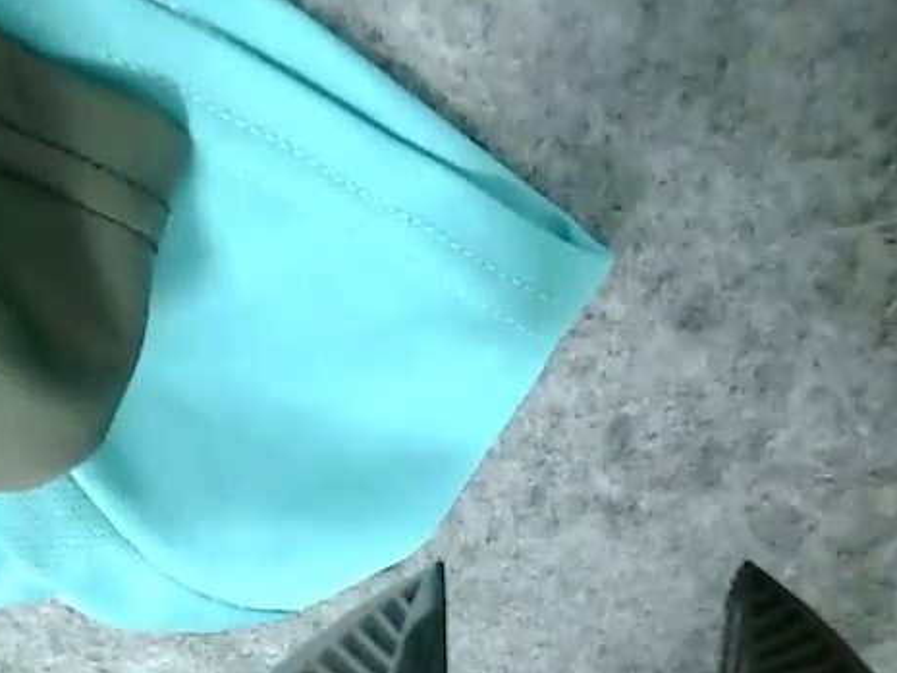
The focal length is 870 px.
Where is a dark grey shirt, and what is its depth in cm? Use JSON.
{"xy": [18, 292], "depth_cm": 12.0}
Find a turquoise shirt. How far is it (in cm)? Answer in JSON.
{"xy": [299, 349], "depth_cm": 15.5}
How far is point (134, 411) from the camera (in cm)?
15.5
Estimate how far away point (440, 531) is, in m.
0.19
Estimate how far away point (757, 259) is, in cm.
15.7
